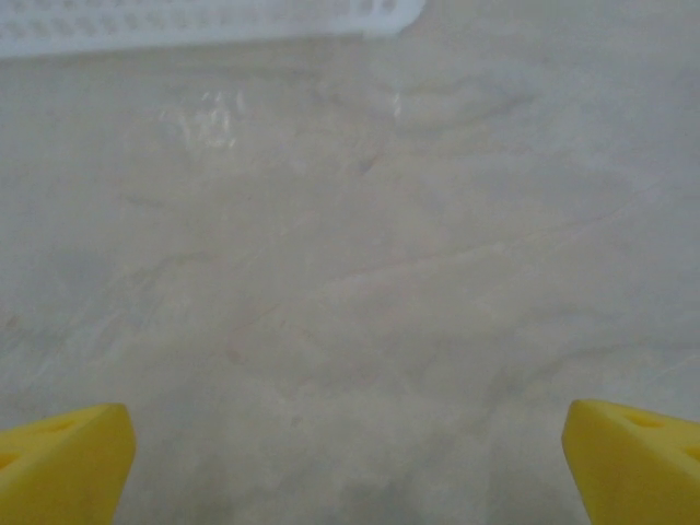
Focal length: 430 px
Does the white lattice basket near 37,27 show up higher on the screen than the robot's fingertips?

yes

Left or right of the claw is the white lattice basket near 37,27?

left

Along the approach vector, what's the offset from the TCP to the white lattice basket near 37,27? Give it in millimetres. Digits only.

132

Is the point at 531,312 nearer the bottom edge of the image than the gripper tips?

no

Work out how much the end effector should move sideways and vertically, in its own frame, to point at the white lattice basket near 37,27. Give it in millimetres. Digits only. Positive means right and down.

(-126, -83)

